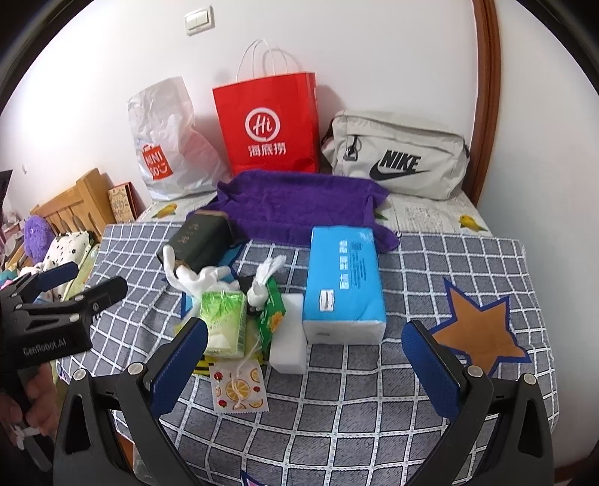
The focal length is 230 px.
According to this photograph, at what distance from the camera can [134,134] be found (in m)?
0.400

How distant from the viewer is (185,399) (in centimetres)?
21.0

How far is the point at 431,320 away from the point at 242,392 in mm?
249

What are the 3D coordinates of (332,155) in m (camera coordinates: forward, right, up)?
(0.528, 0.070, 0.245)

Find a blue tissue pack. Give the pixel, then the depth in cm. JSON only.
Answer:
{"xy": [343, 280], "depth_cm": 25.4}

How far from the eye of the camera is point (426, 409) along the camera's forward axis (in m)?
0.182

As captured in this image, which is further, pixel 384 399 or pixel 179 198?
pixel 179 198

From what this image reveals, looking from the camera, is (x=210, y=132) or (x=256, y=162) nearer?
(x=256, y=162)

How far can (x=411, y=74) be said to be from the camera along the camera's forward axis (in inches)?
16.76

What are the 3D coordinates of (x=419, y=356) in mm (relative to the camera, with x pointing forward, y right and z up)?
(84, 50, -44)

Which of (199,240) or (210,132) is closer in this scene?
(199,240)

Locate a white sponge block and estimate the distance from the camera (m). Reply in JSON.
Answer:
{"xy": [288, 345], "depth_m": 0.223}

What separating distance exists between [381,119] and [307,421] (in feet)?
1.851

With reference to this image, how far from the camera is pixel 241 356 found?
227 mm

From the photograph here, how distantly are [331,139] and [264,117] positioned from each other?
0.580 ft

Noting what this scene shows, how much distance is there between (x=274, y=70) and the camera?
1.544ft

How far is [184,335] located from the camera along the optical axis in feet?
0.281

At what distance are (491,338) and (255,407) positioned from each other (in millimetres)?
313

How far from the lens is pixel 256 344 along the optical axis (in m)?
0.240

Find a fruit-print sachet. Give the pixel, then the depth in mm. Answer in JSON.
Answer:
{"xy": [237, 389], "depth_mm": 216}

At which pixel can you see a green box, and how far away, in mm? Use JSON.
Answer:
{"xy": [271, 314], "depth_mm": 228}
